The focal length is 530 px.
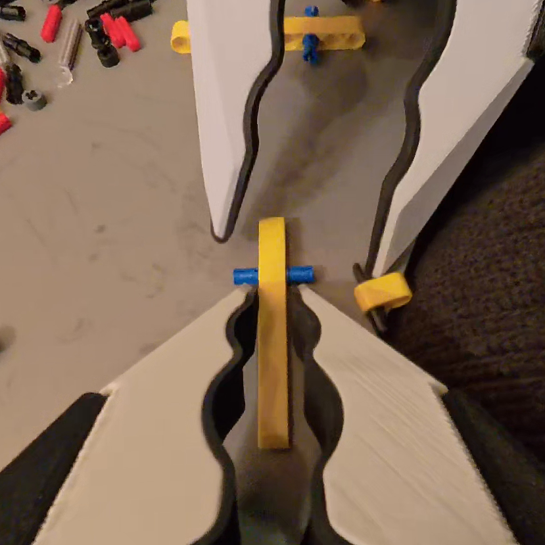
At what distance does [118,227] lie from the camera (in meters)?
0.178

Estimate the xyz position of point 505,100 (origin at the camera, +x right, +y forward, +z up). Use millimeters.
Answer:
(56, 133, 39)

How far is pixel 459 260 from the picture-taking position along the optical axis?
0.466 ft

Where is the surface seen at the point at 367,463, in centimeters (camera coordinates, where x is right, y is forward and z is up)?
(1.5, 7.8, -3.0)

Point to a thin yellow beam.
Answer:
[273, 362]

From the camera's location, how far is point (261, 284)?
0.507 ft

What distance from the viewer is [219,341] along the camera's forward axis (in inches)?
4.27

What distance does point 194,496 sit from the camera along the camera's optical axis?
72 mm

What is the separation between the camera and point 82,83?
21.1 centimetres

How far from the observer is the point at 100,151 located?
0.637 feet

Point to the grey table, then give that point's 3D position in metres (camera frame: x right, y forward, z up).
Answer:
(92, 205), at (-0.060, 0.183, 0.020)

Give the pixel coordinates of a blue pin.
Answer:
(246, 275)

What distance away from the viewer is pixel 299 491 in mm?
132
